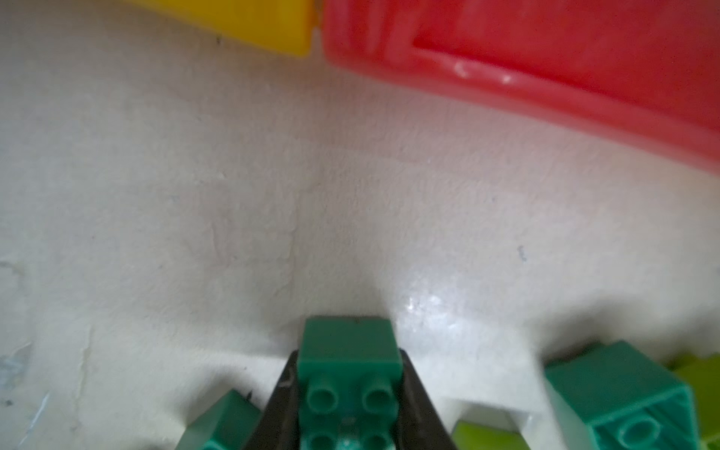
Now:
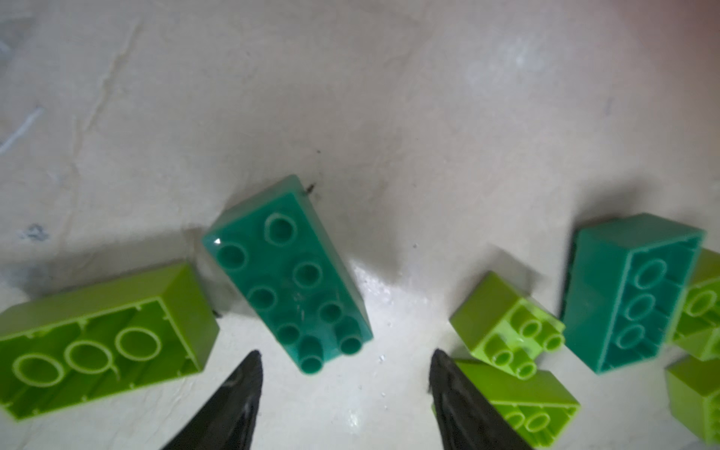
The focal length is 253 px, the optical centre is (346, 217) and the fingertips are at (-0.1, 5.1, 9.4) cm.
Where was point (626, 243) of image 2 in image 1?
[585, 408]
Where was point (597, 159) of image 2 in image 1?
[535, 299]
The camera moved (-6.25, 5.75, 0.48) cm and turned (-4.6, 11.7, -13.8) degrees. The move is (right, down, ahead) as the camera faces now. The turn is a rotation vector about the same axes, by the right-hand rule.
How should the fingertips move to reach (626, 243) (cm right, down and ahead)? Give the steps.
In image 1: (585, 408)
Lens distortion: small
Without the rotation = (585, 408) rotated by (4.6, -11.7, 13.8) degrees = (455, 393)
Parallax in x = 455 - 626 = -171 px
Pixels from centre = 455 - 346 = 109 px
Depth = (focal length * move right - pixels from centre * move ahead) / parallax = (253 * (-6.25) - 109 * 0.48) / (-171) = (-1581.25 - 52.32) / (-171) = -1633.57 / (-171) = 9.6 cm
Right of the camera = (x - centre x) * depth / focal length = (626 - 346) * 9.6 / 253 = 10.6 cm
Down from the camera = (y - centre y) * depth / focal length = (243 - 217) * 9.6 / 253 = 1.0 cm
From the fingertips = (right, down, depth) - fingertips = (10.6, 1.0, 9.6) - (-0.1, 5.1, 9.4) = (10.7, -4.1, 0.2) cm
Between the fingers? no
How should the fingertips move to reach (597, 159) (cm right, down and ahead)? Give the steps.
In image 1: (535, 299)
Lens distortion: small
Without the rotation = (535, 299) rotated by (4.6, -11.7, 13.8) degrees = (443, 301)
Parallax in x = 443 - 597 = -154 px
Pixels from centre = 443 - 346 = 97 px
Depth = (focal length * move right - pixels from centre * move ahead) / parallax = (253 * (-6.25) - 97 * 0.48) / (-154) = (-1581.25 - 46.56) / (-154) = -1627.81 / (-154) = 10.6 cm
Right of the camera: about 10.6 cm
Down from the camera: about -2.2 cm
From the fingertips = (right, down, depth) - fingertips = (10.6, -2.2, 10.6) - (-0.1, 5.1, 9.4) = (10.7, -7.3, 1.2) cm
Between the fingers? no
